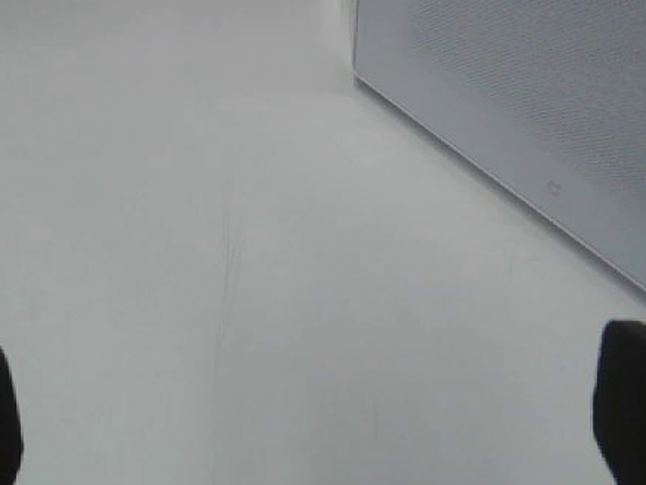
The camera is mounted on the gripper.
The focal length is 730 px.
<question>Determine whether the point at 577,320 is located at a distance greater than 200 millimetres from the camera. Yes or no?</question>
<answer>Yes.</answer>
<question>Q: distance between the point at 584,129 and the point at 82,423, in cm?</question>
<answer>31.5 centimetres.</answer>
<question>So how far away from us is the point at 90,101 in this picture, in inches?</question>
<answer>21.8 inches.</answer>
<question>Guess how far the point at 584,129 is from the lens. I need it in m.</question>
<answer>0.406 metres.</answer>
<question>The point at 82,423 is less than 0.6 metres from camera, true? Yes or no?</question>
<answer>Yes.</answer>
